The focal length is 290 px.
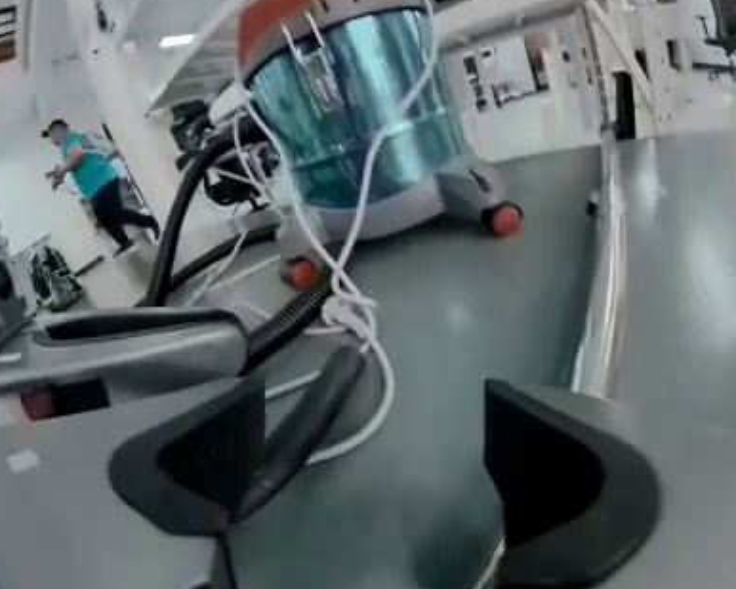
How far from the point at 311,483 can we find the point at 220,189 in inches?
88.16

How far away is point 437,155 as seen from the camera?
34.6 centimetres

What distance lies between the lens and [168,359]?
0.096 metres

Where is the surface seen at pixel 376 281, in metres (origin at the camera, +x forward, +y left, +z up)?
(0.385, -0.011, 0.017)

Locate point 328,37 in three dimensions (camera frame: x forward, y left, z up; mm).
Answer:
(240, 46, 284)

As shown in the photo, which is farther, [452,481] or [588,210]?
[588,210]

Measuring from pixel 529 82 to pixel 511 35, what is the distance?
4.382 m

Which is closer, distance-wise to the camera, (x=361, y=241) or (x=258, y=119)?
(x=258, y=119)

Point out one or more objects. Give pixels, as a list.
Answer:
- wand (601, 258)

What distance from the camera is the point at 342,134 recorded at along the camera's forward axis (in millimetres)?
313

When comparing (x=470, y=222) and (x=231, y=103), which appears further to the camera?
(x=231, y=103)

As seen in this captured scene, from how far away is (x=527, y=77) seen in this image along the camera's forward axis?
11.692 feet

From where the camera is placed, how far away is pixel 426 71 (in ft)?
0.937

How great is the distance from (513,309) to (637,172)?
36.1cm

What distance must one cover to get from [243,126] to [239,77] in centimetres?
11.7

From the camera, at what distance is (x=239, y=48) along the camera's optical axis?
0.307 m

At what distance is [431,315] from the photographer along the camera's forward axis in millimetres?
302

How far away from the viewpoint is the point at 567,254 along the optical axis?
0.285m
